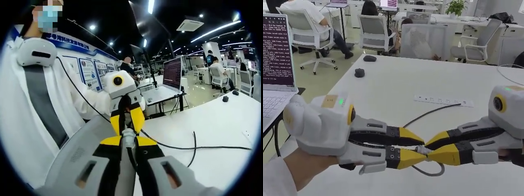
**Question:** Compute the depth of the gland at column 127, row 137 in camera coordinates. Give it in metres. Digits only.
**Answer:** 0.114

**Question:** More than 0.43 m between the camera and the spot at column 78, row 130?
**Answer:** no

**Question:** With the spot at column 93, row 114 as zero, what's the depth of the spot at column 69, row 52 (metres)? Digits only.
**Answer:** 1.158

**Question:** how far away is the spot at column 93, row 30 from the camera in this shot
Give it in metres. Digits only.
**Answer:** 2.155

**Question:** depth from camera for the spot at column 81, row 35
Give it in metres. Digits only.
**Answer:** 1.860

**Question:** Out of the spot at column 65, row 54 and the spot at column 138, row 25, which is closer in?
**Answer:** spot at column 138, row 25

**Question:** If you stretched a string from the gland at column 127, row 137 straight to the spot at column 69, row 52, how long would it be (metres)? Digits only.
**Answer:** 2.353

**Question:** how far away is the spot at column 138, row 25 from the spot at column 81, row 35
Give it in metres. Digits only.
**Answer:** 2.419

